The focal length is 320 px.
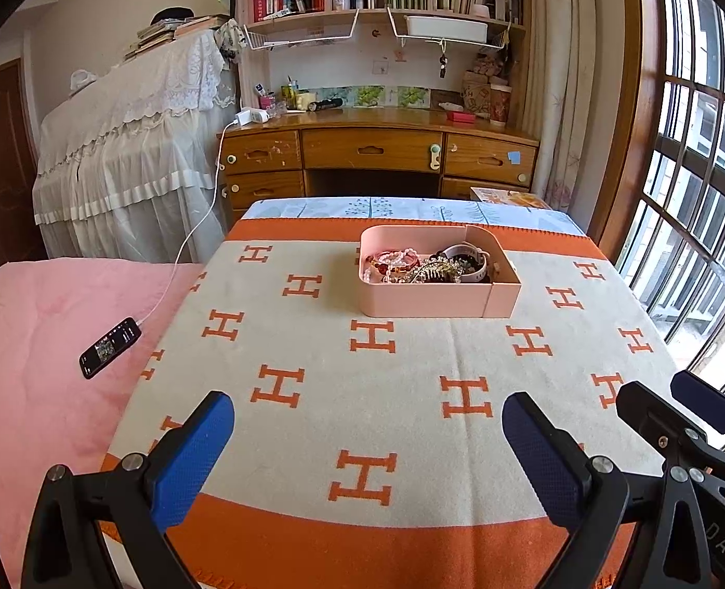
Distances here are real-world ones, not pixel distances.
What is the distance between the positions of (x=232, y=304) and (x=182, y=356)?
9.3 centimetres

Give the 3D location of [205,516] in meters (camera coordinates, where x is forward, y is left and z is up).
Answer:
(0.183, 0.124, -0.172)

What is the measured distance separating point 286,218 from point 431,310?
1.072ft

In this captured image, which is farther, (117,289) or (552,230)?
(117,289)

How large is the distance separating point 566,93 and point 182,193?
1450 millimetres

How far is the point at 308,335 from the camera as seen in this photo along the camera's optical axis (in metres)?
0.334

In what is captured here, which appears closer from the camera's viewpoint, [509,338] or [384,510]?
[384,510]

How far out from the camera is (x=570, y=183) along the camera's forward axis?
905mm

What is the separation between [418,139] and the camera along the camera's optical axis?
0.972 metres

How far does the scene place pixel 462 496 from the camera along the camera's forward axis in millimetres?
198

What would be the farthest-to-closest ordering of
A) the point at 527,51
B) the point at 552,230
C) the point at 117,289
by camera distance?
1. the point at 527,51
2. the point at 117,289
3. the point at 552,230

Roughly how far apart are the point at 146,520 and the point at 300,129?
1155 mm

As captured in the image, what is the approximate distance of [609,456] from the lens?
19.9cm

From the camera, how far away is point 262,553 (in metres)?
0.165

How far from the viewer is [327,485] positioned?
21.1 cm

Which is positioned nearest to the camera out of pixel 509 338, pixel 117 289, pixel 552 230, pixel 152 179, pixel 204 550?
pixel 204 550

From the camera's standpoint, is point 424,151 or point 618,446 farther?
point 424,151

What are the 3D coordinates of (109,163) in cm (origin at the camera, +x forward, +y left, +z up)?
(101.2, 113.7, 60.1)

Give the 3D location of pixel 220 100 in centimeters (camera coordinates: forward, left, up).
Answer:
(107.9, 60.4, 83.1)

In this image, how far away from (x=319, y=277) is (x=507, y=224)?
35.1 cm

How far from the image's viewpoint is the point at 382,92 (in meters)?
1.323

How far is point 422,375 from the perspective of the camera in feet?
0.950

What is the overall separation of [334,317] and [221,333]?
13.2 centimetres
